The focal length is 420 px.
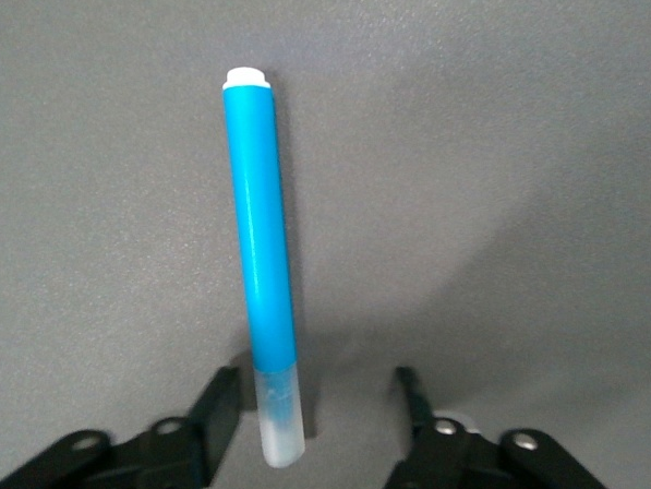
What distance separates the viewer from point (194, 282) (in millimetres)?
153

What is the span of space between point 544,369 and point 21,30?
0.217 metres

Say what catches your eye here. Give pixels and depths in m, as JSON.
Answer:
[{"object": "blue marker", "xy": [261, 254], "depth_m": 0.137}]

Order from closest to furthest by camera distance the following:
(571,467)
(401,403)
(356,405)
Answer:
(571,467) → (401,403) → (356,405)

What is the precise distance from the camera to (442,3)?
5.26 inches

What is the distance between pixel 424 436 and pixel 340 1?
133 mm

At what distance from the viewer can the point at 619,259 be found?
0.141m

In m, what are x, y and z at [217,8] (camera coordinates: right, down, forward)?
(-0.036, -0.078, 0.139)

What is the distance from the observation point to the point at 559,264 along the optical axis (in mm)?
142

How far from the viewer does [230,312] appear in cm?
15.4

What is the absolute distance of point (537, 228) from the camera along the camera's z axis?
141mm

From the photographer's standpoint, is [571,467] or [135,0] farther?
[135,0]

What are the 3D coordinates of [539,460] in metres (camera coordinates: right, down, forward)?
(0.050, 0.050, 0.097)

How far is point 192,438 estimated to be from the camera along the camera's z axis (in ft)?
0.374

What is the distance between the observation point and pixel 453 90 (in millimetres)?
137

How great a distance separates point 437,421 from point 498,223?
0.224ft

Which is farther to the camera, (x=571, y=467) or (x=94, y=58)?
(x=94, y=58)
